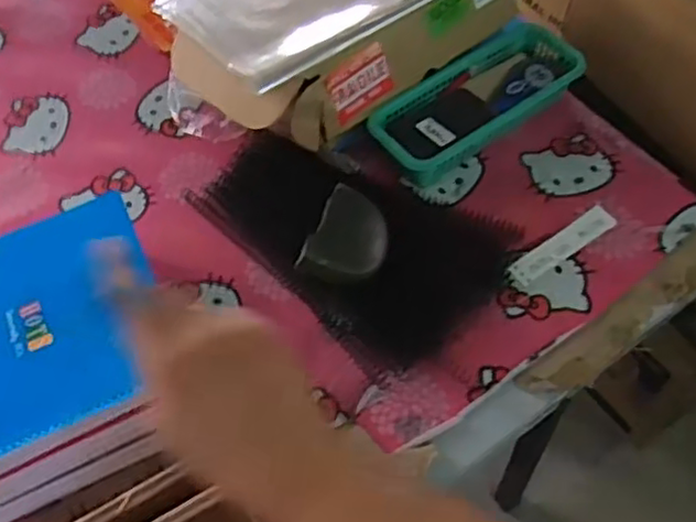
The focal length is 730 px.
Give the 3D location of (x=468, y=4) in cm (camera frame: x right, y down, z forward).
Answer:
(11.9, -25.2, 71.6)

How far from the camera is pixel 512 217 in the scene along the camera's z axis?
2.205 feet

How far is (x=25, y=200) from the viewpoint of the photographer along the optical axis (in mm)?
726

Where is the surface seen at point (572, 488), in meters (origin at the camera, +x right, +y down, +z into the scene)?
(0.392, 0.397, 1.270)

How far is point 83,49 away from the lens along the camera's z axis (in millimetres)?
836

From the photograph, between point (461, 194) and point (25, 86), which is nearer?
point (461, 194)

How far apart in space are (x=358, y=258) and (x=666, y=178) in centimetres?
31.1

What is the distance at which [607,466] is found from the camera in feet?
4.000

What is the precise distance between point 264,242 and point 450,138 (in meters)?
0.199

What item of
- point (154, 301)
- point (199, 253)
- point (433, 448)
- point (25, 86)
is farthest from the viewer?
point (25, 86)

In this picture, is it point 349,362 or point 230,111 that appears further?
point 230,111

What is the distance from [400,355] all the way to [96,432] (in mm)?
245

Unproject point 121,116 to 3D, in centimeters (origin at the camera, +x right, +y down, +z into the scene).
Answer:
(-24.2, -15.5, 77.6)

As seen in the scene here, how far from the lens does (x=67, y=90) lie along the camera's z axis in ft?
2.626

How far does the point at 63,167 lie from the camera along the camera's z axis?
744 mm

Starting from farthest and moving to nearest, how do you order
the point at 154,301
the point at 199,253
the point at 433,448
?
the point at 199,253 → the point at 433,448 → the point at 154,301

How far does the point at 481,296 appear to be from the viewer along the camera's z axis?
0.624 metres

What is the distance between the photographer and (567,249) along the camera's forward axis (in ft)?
2.152

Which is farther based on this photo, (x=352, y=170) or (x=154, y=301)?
(x=352, y=170)

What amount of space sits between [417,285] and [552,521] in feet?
2.748

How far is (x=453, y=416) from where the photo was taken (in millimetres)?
577

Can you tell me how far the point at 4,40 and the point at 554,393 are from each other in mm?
725
